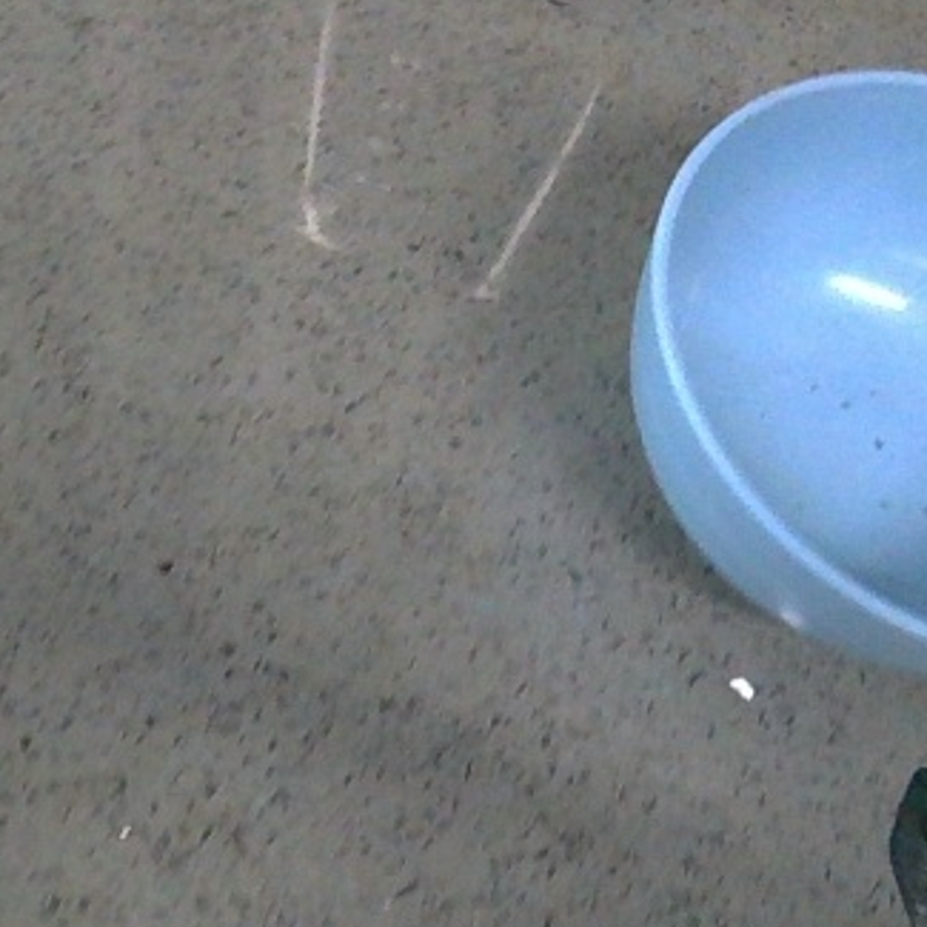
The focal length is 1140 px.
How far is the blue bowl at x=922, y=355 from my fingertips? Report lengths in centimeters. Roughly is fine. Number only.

24

